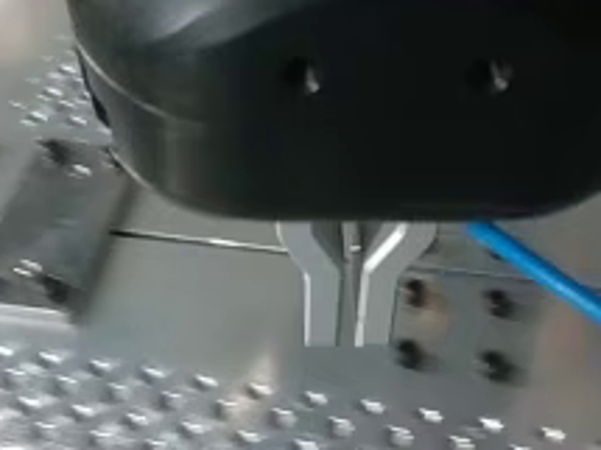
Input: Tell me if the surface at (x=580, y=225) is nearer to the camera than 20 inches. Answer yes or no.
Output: yes
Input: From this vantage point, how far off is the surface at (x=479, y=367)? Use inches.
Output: 11.8 inches
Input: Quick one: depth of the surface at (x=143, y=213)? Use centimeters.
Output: 36.6 centimeters
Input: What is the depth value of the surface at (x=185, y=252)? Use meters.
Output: 0.349 meters
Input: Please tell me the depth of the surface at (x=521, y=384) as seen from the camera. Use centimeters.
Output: 29.7 centimeters
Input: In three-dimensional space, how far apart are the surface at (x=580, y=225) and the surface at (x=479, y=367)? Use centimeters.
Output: 8.8 centimeters
